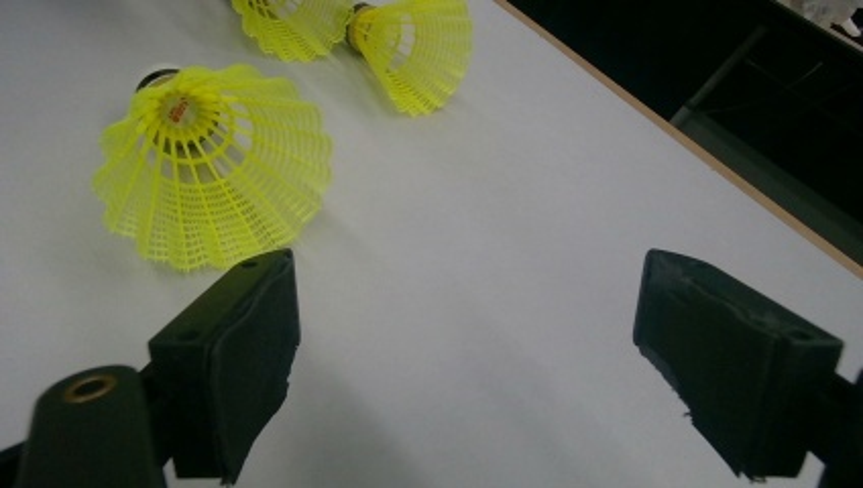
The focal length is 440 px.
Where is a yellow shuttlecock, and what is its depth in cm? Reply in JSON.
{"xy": [210, 179], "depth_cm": 16.1}
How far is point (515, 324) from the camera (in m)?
0.18
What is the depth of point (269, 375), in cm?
8.1
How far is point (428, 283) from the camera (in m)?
0.17
